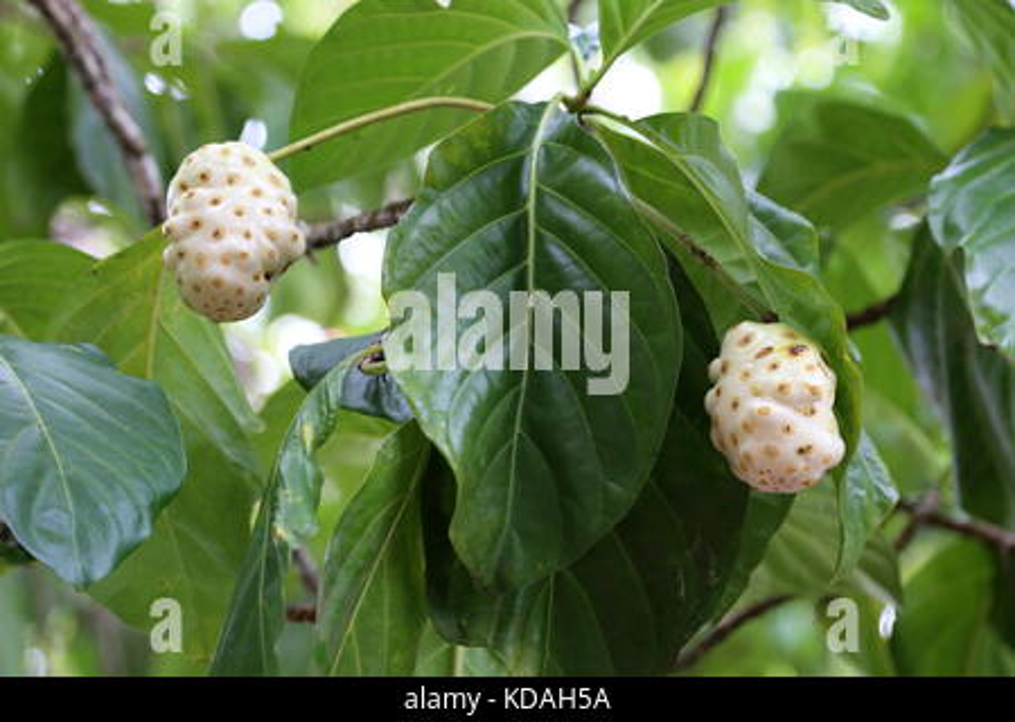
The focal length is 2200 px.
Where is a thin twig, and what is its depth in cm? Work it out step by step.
Position in the image: (380, 118)
Opposite edges: (269, 154), (490, 104)
Apparent size = √((490 - 269)² + (154 - 104)²) = 227 px
True size ≈ 9.8 cm
Depth = focal length × true size / apparent size = 2200 × 9.8 / 227 = 95.0 cm
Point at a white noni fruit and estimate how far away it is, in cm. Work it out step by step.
Position in the image: (231, 229)
Opposite edges: (226, 319), (233, 143)
Apparent size = √((233 - 226)² + (319 - 143)²) = 176 px
True size ≈ 7.0 cm
Depth = focal length × true size / apparent size = 2200 × 7.0 / 176 = 87.5 cm
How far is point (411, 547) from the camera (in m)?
0.917
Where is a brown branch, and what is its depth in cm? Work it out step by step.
Position in the image: (727, 630)
Opposite edges: (675, 664), (790, 596)
Apparent size = √((790 - 675)² + (664 - 596)²) = 134 px
True size ≈ 7.4 cm
Depth = focal length × true size / apparent size = 2200 × 7.4 / 134 = 121.5 cm
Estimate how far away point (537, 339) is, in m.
0.861
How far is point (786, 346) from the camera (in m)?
0.857
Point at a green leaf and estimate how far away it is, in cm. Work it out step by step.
Position in the image: (533, 416)
Opposite edges: (515, 104), (546, 574)
Apparent size = √((546 - 515)² + (574 - 104)²) = 471 px
True size ≈ 18.4 cm
Depth = focal length × true size / apparent size = 2200 × 18.4 / 471 = 85.9 cm
